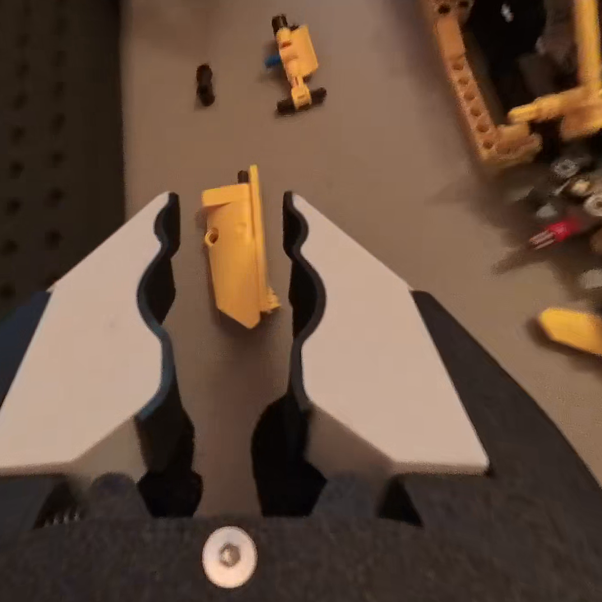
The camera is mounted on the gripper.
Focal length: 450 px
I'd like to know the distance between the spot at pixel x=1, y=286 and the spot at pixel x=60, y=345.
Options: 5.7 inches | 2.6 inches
5.7 inches
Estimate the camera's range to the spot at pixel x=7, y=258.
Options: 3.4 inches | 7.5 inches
7.5 inches
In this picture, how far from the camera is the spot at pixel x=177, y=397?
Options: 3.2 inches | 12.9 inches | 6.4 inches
3.2 inches
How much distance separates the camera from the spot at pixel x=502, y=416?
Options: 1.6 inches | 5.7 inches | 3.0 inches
3.0 inches
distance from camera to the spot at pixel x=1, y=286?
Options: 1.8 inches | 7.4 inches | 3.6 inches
7.4 inches
